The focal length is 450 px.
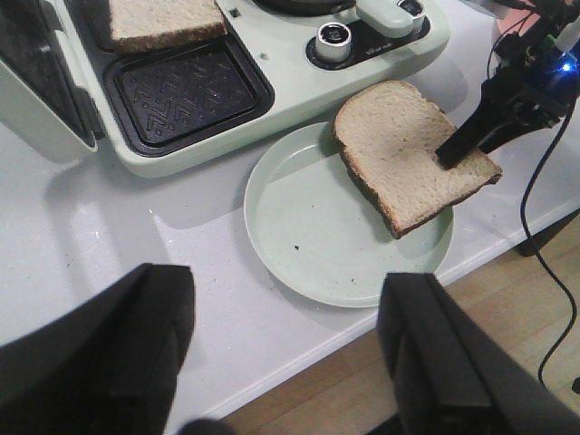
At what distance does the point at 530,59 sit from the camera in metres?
0.31

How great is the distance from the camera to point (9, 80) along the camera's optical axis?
248 mm

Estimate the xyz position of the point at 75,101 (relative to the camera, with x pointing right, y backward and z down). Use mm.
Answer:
(-167, -351, -75)

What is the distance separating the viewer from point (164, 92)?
410 millimetres

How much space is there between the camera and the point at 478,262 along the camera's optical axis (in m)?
0.40

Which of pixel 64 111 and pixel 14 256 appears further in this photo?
pixel 14 256

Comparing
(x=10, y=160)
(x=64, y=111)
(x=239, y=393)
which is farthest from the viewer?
(x=10, y=160)

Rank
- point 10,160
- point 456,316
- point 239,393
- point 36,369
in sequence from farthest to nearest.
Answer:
point 10,160 > point 239,393 > point 456,316 > point 36,369

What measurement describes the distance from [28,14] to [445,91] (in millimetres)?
399

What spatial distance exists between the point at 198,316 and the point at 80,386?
1.007 feet

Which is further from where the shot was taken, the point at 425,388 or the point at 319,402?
the point at 319,402

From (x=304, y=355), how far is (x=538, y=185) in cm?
28.0

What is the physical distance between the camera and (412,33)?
446 mm

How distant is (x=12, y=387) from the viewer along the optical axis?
0.07 meters

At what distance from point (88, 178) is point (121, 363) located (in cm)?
38.7

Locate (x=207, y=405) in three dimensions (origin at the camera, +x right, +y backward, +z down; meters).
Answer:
(-0.063, -0.342, 0.157)

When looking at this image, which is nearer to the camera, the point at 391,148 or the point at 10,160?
the point at 391,148

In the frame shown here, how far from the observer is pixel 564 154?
17.92 inches

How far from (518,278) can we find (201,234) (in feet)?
3.41

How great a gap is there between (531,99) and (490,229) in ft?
0.46

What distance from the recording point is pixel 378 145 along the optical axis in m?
0.41

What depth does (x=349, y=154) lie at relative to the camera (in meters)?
0.41

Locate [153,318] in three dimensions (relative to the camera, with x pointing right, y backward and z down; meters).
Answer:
(-0.029, -0.094, 0.025)
